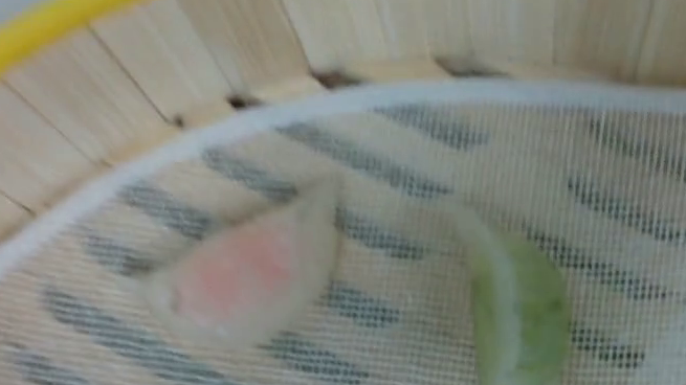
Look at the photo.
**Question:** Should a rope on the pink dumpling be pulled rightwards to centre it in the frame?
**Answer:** Yes

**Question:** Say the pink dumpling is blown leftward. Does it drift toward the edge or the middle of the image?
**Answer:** The edge

